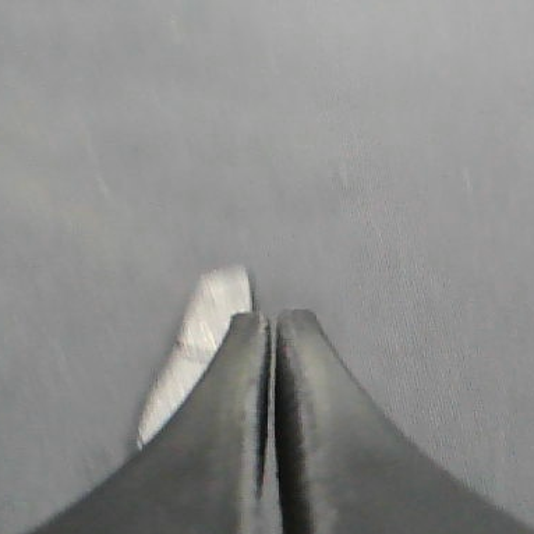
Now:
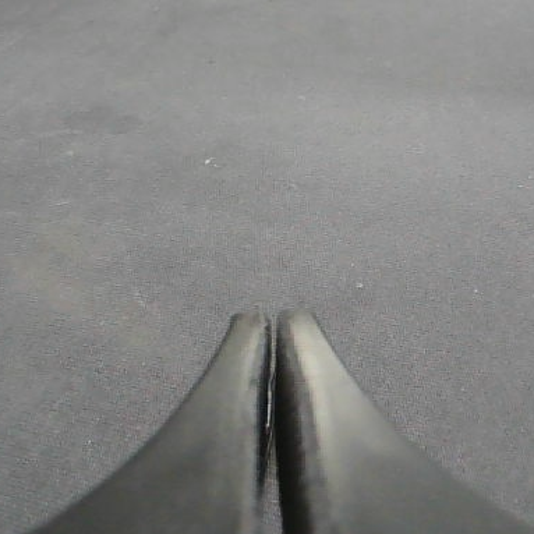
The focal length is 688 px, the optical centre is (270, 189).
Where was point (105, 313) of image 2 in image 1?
[69, 206]
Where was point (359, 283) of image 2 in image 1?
[343, 171]
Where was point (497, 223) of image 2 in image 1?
[493, 101]
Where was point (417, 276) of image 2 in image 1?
[406, 163]
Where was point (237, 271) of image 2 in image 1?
[212, 158]
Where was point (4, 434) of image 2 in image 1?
out of view
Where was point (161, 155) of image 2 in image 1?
[121, 20]
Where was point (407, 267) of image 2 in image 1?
[396, 152]
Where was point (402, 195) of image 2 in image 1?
[391, 69]
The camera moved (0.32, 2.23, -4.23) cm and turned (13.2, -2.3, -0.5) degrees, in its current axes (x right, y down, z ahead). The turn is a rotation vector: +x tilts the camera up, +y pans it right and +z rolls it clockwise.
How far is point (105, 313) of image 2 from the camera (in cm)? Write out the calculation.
Same point in image 1: (69, 206)
Lens distortion: small
Without the rotation = (69, 206) rotated by (-13.2, 2.3, 0.5) degrees = (92, 366)
Disparity in y = 366 - 313 = 53 px
Pixels from centre = 366 - 189 = 177 px
Depth = (focal length * move down - pixels from centre * move ahead) / disparity = (688 * 2.23 - 177 * (-4.23)) / 53 = (1534.24 - (-748.71)) / 53 = 2282.95 / 53 = 43.1 cm
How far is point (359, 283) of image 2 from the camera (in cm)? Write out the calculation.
Same point in image 1: (343, 171)
Lens distortion: small
Without the rotation = (343, 171) rotated by (-13.2, 2.3, 0.5) degrees = (372, 333)
Disparity in y = 333 - 283 = 50 px
Pixels from centre = 333 - 189 = 144 px
Depth = (focal length * move down - pixels from centre * move ahead) / disparity = (688 * 2.23 - 144 * (-4.23)) / 50 = (1534.24 - (-609.12)) / 50 = 2143.36 / 50 = 42.9 cm
